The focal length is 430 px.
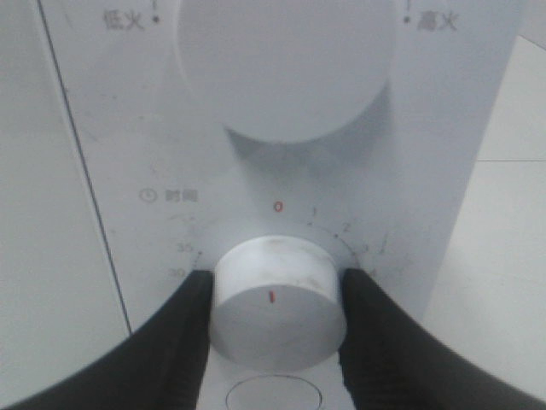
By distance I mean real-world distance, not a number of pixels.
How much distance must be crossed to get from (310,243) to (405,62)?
0.051m

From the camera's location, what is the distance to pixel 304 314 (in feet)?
0.347

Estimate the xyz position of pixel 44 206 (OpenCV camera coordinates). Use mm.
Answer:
(-57, 4, 108)

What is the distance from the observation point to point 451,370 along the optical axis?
0.072m

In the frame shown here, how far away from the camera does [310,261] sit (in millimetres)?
109

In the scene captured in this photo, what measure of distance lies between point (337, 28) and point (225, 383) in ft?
0.418

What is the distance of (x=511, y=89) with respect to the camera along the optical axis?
21.85 inches

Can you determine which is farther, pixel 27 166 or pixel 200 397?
pixel 200 397

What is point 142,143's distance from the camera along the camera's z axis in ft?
0.322

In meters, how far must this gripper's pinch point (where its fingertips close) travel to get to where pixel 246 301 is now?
0.019

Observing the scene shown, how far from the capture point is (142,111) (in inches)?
3.68

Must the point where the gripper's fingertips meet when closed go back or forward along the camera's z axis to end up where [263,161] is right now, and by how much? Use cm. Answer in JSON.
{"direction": "back", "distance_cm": 2.0}

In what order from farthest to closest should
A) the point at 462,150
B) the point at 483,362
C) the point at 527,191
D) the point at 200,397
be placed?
the point at 527,191 → the point at 483,362 → the point at 200,397 → the point at 462,150

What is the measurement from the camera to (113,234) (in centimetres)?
11.3

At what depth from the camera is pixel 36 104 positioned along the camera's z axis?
0.304 feet

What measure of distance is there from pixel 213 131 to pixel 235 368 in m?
0.089

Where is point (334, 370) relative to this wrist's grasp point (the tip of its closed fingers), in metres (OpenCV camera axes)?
(0.021, 0.030, 0.025)

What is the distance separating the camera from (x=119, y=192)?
0.346 ft

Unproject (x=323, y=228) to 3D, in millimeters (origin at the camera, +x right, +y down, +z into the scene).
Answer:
(13, 10, 112)

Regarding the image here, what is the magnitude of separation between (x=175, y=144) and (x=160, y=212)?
20 millimetres

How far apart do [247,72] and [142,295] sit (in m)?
0.082

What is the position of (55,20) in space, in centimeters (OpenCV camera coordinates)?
(-4.2, -3.3, 8.3)

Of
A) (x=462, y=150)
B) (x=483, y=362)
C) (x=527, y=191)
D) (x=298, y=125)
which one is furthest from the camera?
(x=527, y=191)

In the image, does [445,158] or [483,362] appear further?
[483,362]

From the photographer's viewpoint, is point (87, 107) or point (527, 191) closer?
point (87, 107)

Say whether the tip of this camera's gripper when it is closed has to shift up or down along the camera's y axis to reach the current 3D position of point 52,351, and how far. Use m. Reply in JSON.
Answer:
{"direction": "down", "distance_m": 0.021}

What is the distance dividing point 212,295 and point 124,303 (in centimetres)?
3.2
